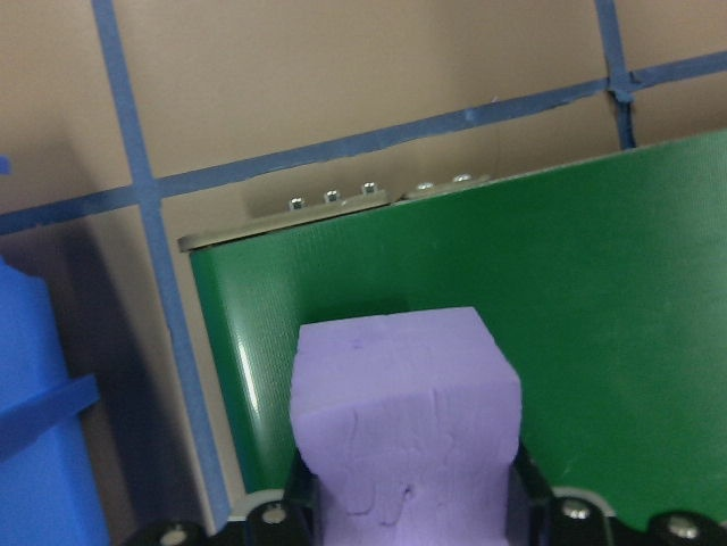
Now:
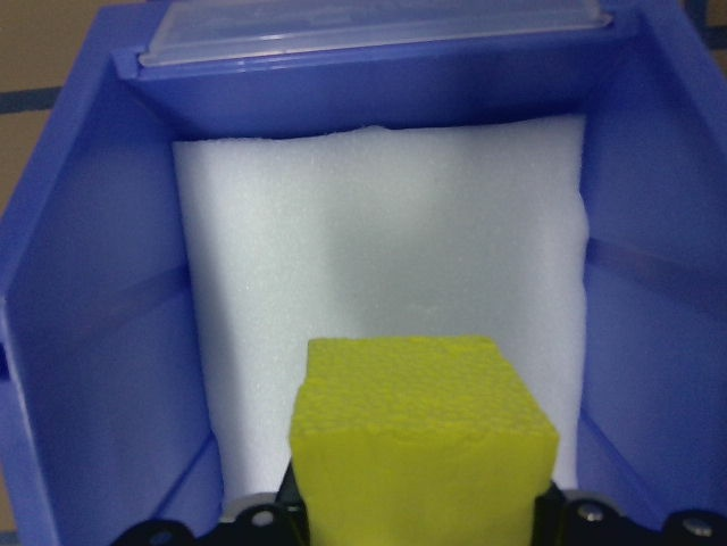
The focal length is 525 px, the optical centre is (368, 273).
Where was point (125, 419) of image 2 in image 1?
out of view
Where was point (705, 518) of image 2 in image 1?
on the gripper
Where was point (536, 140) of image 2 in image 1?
out of view
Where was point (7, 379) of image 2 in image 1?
out of view
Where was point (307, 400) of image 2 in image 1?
moved
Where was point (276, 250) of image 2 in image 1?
out of view
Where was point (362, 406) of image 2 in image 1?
moved
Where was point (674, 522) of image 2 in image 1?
on the gripper
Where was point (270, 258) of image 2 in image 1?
out of view
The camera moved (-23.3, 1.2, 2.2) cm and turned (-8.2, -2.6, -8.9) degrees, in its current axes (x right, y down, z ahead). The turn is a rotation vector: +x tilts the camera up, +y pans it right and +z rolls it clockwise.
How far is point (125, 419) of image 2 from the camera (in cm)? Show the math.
Match in image 1: out of view, so can't triangulate
Estimated depth ≈ 18.2 cm
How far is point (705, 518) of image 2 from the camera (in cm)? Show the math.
Match in image 1: it moves with the camera, so can't triangulate
Estimated depth ≈ 10.5 cm
